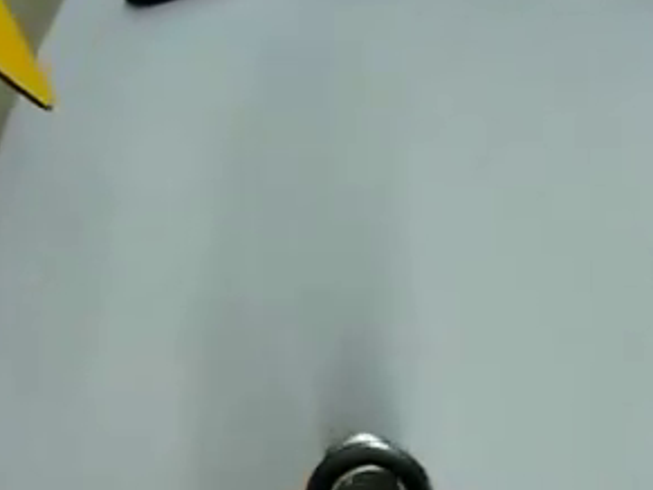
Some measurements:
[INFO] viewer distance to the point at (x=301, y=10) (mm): 288
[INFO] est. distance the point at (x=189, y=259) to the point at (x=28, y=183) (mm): 125
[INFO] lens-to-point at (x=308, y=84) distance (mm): 261
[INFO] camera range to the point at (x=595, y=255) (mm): 217
